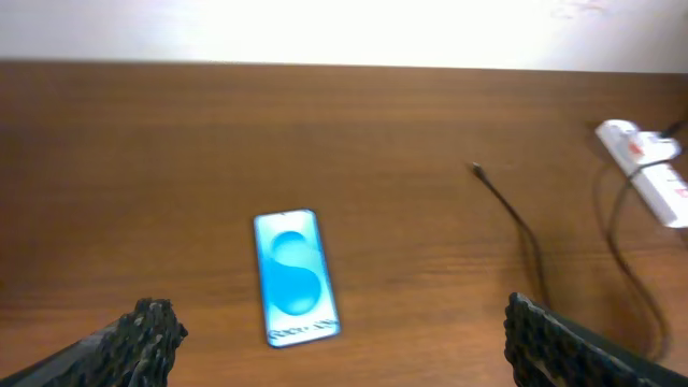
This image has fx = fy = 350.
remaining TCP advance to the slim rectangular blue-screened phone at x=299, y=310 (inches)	8
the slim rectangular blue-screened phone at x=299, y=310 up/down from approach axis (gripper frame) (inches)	down: 8
